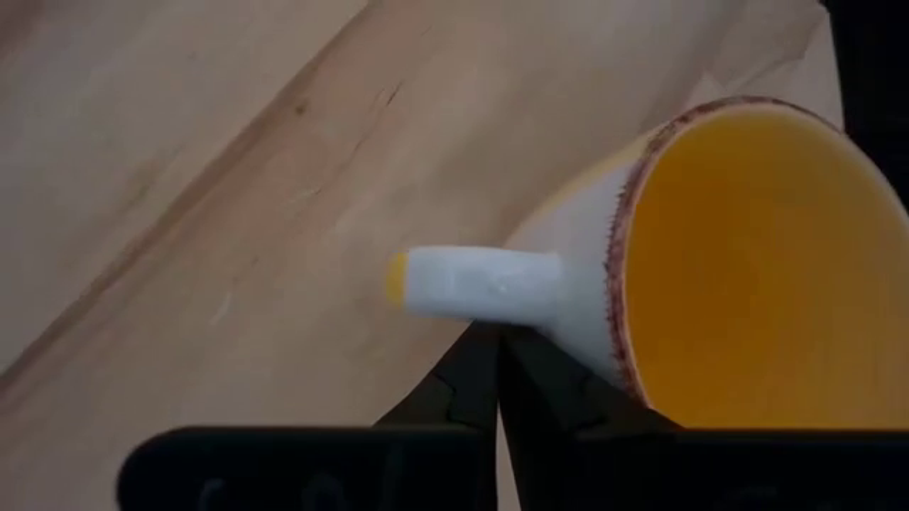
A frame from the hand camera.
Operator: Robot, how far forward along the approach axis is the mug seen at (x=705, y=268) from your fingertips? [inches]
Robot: Close to 0.8 inches.
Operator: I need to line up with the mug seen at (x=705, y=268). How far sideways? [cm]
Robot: Best guess: 5.8 centimeters to the right.
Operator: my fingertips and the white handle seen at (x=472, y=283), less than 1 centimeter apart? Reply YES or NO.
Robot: NO
